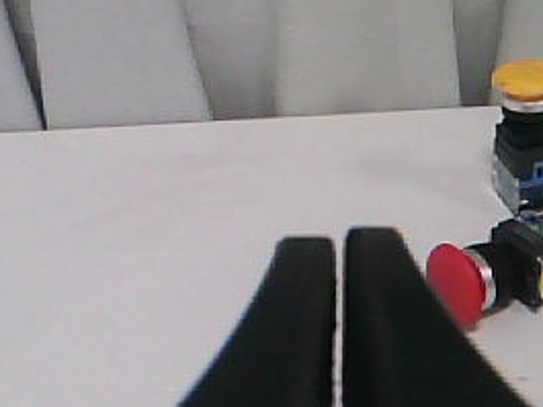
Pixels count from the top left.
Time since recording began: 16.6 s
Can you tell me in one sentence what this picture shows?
A gripper with two dark fingers reaches over a white surface, with a yellow-topped and a red-topped push button at the right and pale grey panels behind.

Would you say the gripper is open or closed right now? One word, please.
Closed

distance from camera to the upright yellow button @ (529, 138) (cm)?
52

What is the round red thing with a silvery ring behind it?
A push button

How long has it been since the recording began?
It has been 16.6 seconds since the recording began.

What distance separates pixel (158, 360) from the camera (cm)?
48

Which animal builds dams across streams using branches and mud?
The beaver

